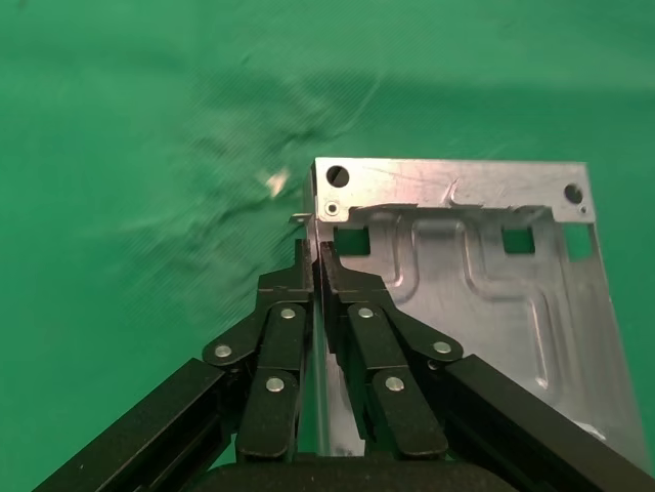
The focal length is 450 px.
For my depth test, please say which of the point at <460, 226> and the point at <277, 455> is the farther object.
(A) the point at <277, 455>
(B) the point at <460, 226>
B
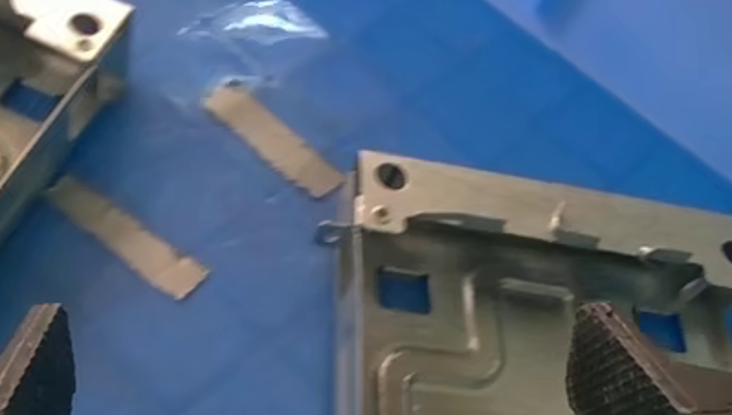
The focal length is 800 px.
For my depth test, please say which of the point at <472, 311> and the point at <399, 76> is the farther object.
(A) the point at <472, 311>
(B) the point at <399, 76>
B
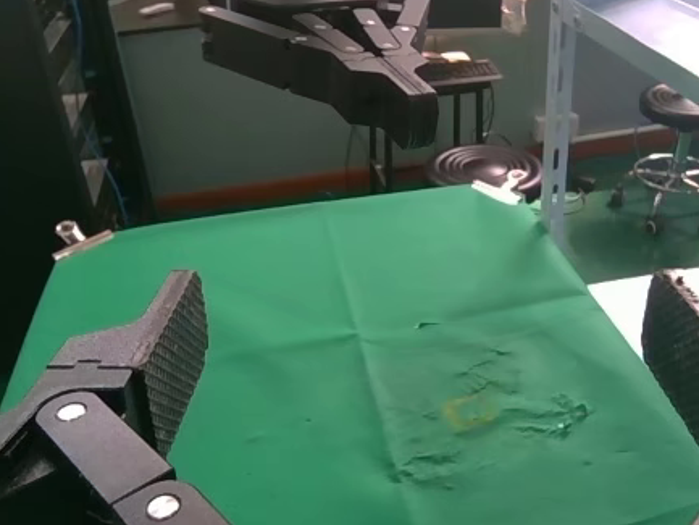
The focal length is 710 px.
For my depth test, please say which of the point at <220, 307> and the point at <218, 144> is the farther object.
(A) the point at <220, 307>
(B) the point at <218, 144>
B
